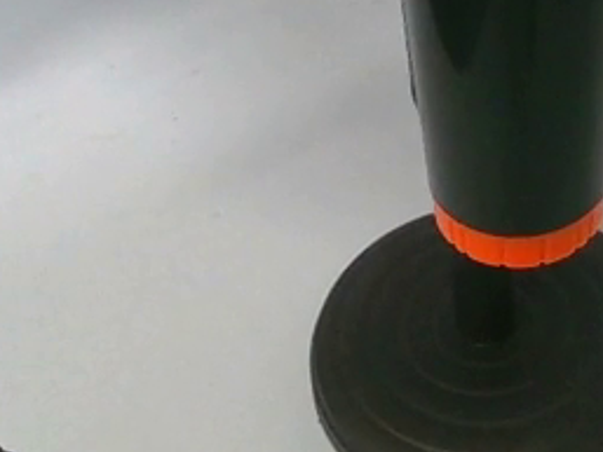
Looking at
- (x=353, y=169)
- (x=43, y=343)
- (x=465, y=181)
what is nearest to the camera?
(x=465, y=181)

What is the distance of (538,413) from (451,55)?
137 mm

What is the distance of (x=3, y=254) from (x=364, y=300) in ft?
0.495

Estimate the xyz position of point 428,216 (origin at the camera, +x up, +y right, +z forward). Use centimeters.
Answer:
(0.2, 4.3, 34.7)

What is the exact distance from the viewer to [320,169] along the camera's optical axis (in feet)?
1.261

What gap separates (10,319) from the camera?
366 mm

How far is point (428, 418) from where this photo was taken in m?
0.288

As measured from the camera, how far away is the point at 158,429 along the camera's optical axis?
0.320 metres

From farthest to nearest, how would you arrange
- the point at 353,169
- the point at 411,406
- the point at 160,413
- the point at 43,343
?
the point at 353,169 > the point at 43,343 > the point at 160,413 > the point at 411,406

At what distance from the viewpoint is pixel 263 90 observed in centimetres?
42.4

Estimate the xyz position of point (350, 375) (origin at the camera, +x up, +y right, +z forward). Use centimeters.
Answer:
(-4.6, 1.5, 30.3)

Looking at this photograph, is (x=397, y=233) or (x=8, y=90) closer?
(x=397, y=233)

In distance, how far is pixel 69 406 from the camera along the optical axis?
0.334m

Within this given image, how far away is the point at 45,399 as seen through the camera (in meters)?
0.338

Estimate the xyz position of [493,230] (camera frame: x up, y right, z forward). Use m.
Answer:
(-0.001, 0.039, 0.205)

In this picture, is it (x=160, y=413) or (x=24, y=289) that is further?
(x=24, y=289)

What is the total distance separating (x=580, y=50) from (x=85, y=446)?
211mm

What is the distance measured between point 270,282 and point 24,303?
9.3 cm

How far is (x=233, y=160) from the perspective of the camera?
0.398 m

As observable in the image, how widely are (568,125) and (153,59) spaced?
29.1 centimetres

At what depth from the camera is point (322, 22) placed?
0.444 m

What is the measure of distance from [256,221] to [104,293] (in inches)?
2.41
